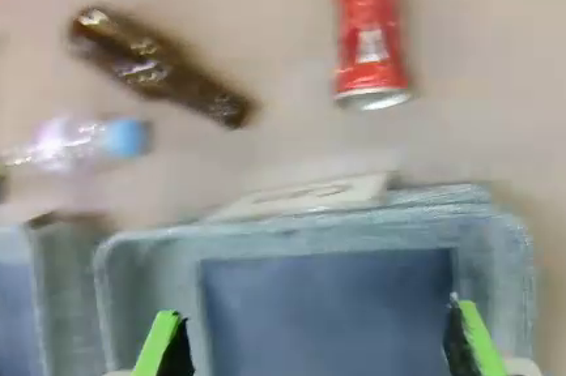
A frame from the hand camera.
The brown bottle is at a depth of 36.6 cm.
The physical width of the brown bottle comes out to 4.8 cm.
